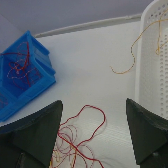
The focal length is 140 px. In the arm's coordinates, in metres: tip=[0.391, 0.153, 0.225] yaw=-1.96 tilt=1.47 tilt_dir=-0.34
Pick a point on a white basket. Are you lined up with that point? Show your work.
White basket: at (143, 70)
Where the gripper would land if lowered vertically: (137, 139)
Error right in the image ≈ 0.049 m
Error up in the image ≈ 0.120 m
Image right, in the arm's axes = (cos(yaw), sin(yaw)) = (cos(-1.96), sin(-1.96)) = (-0.379, -0.925)
Image up, in the arm's axes = (-sin(yaw), cos(yaw)) = (0.925, -0.379)
Move = error right · image right + error up · image up = 0.049 · (-0.379, -0.925) + 0.120 · (0.925, -0.379) = (0.092, -0.091) m
Target = tip + move = (0.391, 0.153) + (0.092, -0.091) = (0.483, 0.062) m
Length of the move = √(0.092² + (-0.091)²) = 0.129 m
Lined up (within 0.02 m)? 0.129 ≥ 0.02, so no
